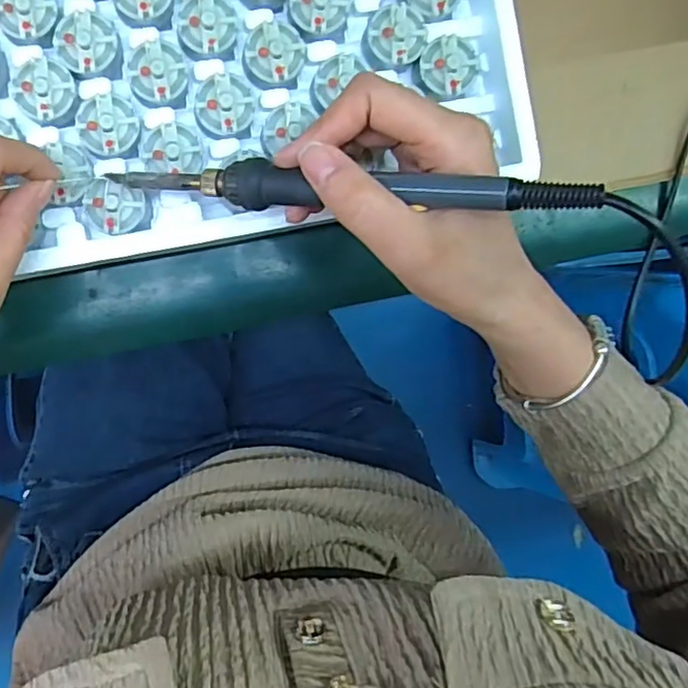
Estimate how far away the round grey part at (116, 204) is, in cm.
31.0
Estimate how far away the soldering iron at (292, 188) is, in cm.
25.4
